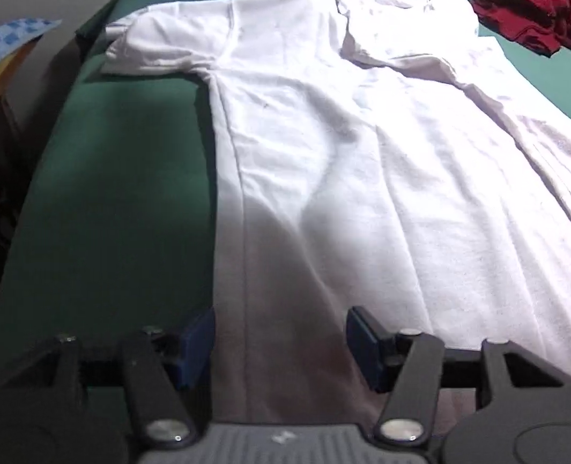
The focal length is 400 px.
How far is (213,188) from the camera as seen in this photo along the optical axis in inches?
9.33

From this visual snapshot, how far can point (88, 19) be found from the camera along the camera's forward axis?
557mm

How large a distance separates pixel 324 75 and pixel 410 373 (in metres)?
0.29

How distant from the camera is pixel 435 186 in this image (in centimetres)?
24.1

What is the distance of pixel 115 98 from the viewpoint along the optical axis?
0.986 ft

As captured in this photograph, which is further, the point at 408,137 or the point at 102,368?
the point at 408,137

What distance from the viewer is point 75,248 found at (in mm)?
201

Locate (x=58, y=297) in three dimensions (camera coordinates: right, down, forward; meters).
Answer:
(-0.117, 0.034, 0.181)

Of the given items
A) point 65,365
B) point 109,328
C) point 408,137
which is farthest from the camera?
point 408,137

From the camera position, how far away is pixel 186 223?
219 millimetres

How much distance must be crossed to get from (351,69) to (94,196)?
23.9 cm

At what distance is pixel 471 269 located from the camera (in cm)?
20.2

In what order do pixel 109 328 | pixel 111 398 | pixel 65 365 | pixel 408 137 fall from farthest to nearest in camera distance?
pixel 408 137 > pixel 109 328 > pixel 111 398 > pixel 65 365

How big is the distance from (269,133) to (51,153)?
0.531 feet

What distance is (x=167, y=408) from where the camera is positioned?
0.221ft

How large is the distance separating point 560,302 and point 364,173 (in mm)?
144

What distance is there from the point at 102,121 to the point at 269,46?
0.17m

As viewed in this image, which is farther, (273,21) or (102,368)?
(273,21)

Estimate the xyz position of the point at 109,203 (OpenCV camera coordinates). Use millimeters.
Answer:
(-106, -17, 224)

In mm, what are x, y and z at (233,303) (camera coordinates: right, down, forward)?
(-25, 34, 186)

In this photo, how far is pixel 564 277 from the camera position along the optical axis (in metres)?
0.20

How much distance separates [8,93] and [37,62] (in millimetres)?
94

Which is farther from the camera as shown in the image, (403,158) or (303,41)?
(303,41)
